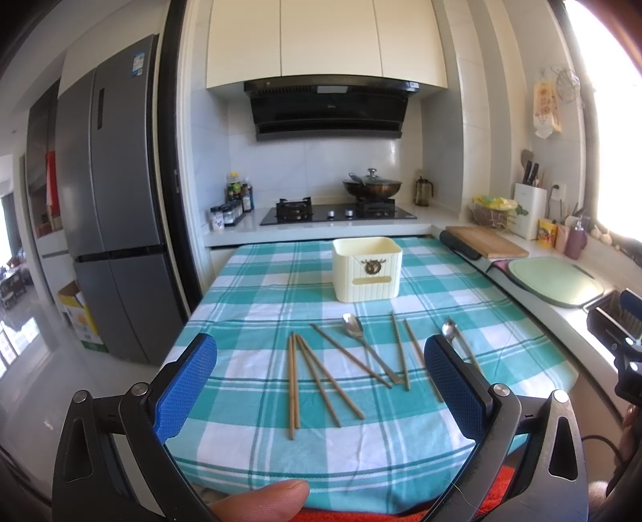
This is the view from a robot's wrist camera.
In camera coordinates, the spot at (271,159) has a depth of 143 cm.
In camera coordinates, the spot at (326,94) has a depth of 111 cm.
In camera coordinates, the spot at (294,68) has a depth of 91 cm.
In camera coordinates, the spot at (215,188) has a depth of 117 cm.
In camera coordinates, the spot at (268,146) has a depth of 140 cm.
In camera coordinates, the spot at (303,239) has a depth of 104 cm.
